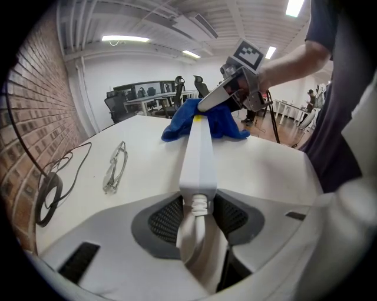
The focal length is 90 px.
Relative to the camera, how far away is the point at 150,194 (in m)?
0.109

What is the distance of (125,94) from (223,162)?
13.519ft

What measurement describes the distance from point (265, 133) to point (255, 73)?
2426 millimetres

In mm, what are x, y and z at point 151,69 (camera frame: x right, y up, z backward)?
(-1851, 3221, -2782)

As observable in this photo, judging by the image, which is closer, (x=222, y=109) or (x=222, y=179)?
(x=222, y=179)

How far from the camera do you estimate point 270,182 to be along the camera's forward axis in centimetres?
11.6

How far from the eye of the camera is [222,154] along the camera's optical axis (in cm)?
17.7

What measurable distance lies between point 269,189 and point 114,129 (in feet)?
1.858

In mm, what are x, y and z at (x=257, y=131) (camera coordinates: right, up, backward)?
(1570, 377, -1971)

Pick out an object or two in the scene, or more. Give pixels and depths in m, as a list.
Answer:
- strip (199, 154): 0.105 m

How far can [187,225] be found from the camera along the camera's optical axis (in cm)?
7.9

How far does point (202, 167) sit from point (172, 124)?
14.8 centimetres

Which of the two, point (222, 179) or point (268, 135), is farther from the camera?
point (268, 135)

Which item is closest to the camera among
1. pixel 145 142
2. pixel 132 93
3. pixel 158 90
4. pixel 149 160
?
pixel 149 160

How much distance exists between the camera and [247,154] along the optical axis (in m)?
0.175

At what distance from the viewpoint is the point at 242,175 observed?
0.440 ft

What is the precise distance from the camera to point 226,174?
0.138 meters

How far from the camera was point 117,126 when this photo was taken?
35.4cm
